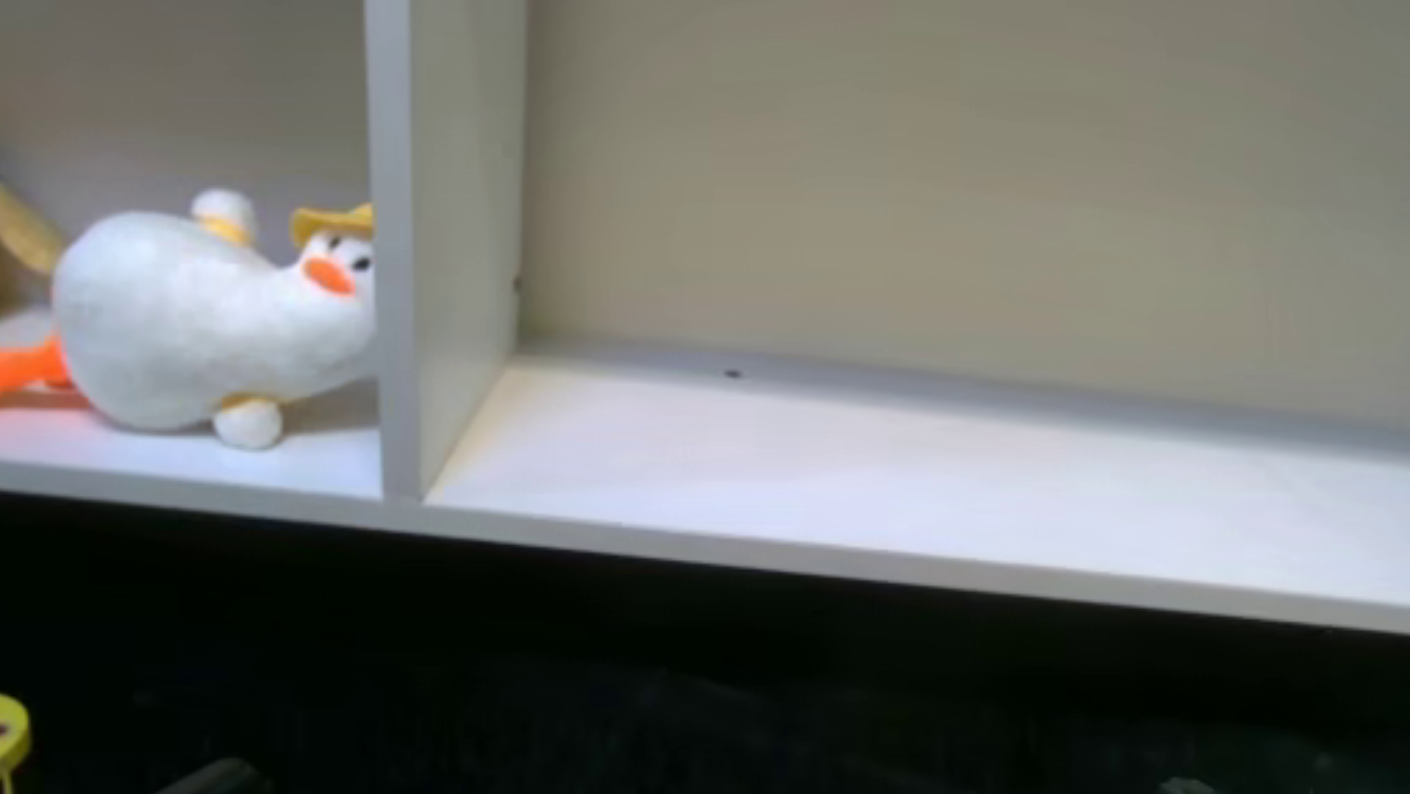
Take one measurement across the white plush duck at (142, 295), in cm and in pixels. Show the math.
True size ≈ 7.3 cm
Edges: (129, 425), (151, 215)
Apparent size = √((151 - 129)² + (425 - 215)²) = 211 px
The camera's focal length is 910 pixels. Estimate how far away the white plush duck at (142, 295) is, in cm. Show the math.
Depth = focal length · true size / apparent size = 910 · 7.3 / 211 = 31.5 cm
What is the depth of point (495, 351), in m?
0.401
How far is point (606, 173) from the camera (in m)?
0.438
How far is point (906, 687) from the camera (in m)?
0.379
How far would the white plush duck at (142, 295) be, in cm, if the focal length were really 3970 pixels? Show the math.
Depth = focal length · true size / apparent size = 3970 · 7.3 / 211 = 137.4 cm
